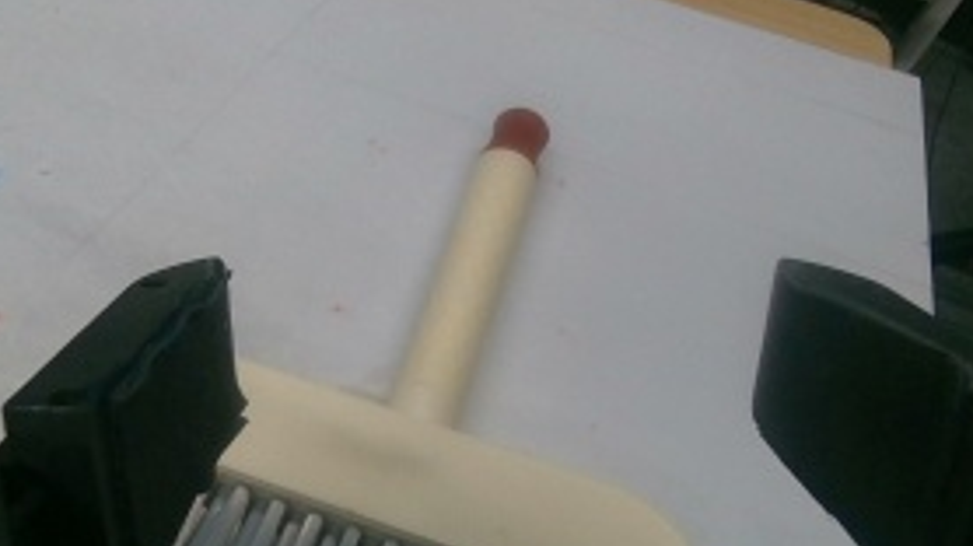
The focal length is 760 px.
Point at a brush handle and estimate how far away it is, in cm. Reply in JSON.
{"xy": [439, 362], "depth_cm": 23.5}
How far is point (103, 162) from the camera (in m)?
0.271
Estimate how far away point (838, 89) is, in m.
0.369
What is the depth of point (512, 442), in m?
0.223
